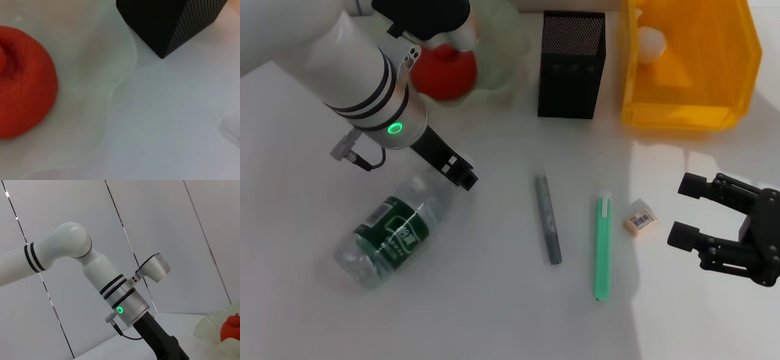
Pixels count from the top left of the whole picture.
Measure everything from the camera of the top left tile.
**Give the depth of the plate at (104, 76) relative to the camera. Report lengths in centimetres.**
The plate at (104, 76) sits about 24.6 cm away.

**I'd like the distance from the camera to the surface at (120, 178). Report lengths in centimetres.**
21.6 cm or so.

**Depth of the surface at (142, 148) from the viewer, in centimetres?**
About 22.7 cm from the camera.

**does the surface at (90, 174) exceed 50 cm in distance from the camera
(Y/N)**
N

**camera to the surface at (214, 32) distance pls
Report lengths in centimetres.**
27.9 cm.

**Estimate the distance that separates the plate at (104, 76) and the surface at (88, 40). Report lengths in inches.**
About 1.6 in apart.

